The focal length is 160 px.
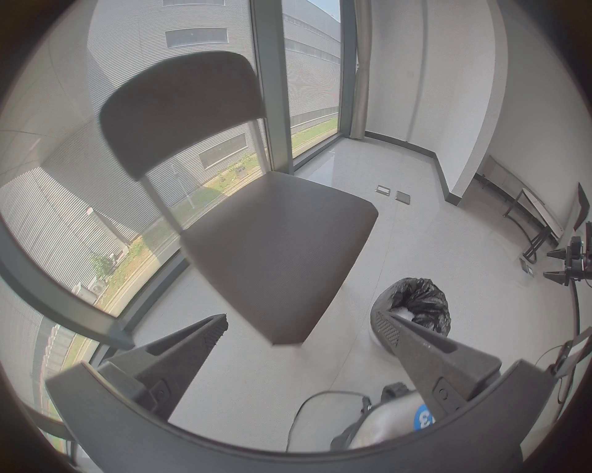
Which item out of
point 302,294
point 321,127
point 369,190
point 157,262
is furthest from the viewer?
point 321,127

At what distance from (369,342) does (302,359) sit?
0.891 feet

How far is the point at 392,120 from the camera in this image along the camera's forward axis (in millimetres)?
1717

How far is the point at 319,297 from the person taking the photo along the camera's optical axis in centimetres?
23.9

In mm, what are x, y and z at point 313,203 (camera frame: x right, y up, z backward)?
(41, 82, -374)

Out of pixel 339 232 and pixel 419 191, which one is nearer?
pixel 339 232

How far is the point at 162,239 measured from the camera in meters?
0.667

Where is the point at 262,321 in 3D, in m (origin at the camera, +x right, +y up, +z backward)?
(-0.049, -0.125, -0.220)

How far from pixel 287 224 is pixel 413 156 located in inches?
91.46

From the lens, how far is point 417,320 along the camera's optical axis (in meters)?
0.379

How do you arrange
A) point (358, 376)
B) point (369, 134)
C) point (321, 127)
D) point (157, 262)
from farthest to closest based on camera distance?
point (369, 134), point (321, 127), point (157, 262), point (358, 376)

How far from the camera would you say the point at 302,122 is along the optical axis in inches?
49.93

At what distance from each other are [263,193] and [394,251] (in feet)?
2.514

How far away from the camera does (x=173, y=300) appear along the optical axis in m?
0.649

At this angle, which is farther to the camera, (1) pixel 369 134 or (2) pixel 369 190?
(1) pixel 369 134

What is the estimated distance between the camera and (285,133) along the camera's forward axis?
3.001ft

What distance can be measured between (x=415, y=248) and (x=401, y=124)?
2048 mm

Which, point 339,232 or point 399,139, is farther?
point 399,139

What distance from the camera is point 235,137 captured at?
81.3cm

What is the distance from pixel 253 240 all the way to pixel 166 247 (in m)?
0.714

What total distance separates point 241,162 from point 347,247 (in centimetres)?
94.9

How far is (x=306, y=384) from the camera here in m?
0.449

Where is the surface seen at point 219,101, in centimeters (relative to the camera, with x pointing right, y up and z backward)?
(-17.7, 31.3, -27.4)
